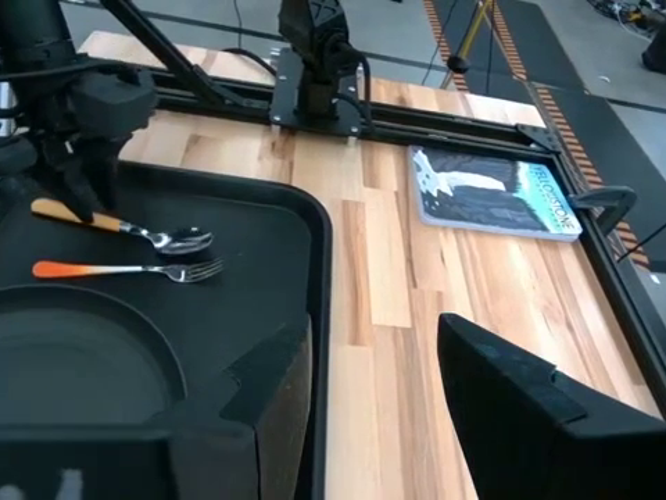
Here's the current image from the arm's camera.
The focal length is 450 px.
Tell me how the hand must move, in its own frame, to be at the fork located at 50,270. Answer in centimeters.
left 28.1 / down 10.7 / forward 28.9
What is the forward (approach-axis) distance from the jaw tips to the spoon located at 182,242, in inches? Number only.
13.5
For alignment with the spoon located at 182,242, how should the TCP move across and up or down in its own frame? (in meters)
left 0.173 / down 0.098
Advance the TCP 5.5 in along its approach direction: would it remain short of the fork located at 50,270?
Yes
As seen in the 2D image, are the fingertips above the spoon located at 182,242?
No
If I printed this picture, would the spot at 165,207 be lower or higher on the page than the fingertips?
Higher
